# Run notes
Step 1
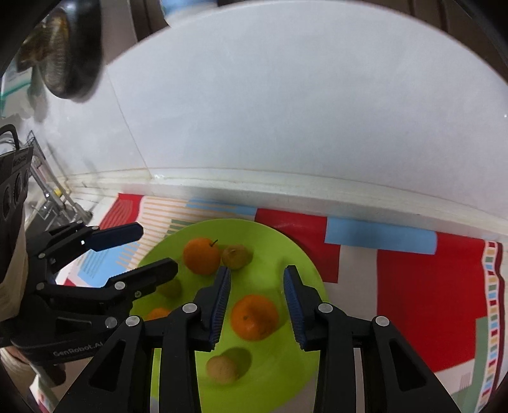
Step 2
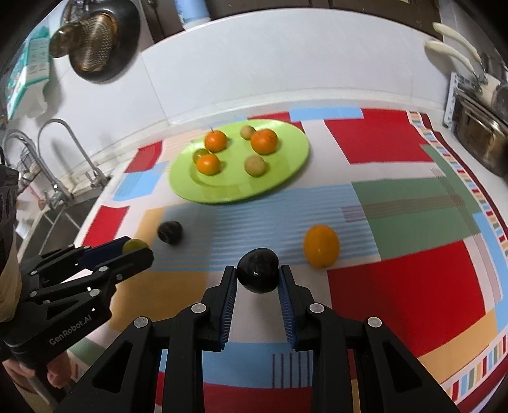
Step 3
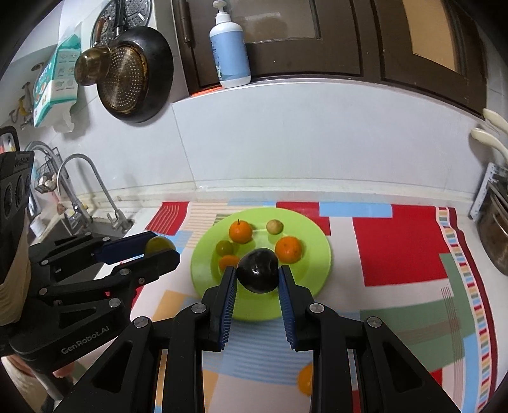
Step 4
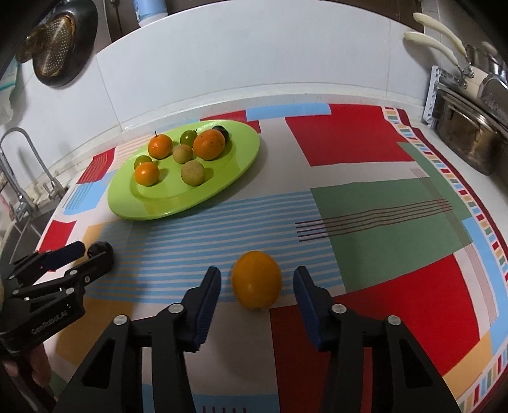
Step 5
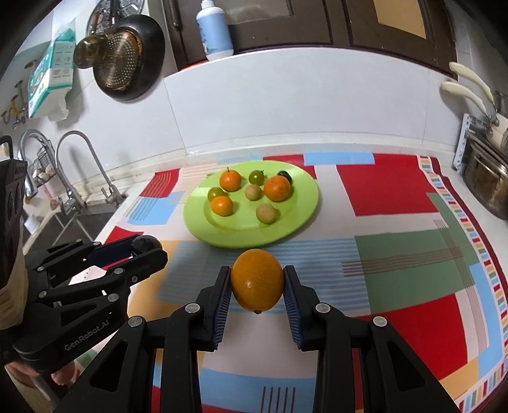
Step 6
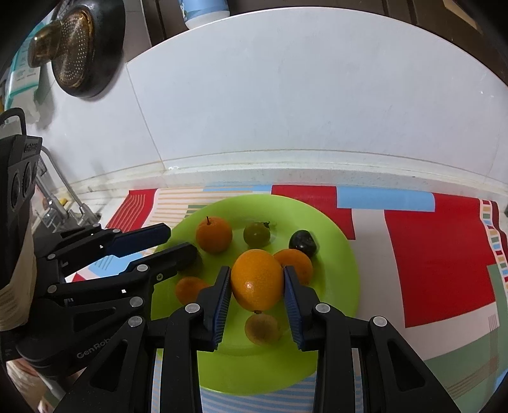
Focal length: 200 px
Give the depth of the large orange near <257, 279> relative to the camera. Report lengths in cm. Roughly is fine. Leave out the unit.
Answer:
10
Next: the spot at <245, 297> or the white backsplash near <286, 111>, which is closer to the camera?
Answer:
spot at <245, 297>
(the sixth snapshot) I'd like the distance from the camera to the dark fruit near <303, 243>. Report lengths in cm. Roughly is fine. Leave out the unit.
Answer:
17
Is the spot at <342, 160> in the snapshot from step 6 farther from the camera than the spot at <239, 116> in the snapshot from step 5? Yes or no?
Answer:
no
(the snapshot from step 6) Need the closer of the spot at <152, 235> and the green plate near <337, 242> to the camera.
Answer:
spot at <152, 235>
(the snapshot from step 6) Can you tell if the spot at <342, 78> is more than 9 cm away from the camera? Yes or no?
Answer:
yes
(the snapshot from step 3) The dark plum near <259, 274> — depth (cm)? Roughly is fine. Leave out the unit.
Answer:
11
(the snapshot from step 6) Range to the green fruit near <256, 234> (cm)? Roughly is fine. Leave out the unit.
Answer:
20
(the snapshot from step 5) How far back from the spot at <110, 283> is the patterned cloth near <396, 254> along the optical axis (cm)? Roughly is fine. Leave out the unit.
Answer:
11
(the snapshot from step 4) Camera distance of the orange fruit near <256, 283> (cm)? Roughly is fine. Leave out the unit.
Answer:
11
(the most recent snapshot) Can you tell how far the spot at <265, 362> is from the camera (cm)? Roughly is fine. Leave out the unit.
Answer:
12
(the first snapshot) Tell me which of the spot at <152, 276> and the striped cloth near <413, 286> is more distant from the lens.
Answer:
striped cloth near <413, 286>
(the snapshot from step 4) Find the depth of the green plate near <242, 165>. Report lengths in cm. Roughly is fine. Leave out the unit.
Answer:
20
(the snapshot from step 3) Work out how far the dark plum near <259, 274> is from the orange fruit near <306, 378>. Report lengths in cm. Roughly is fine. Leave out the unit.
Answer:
14
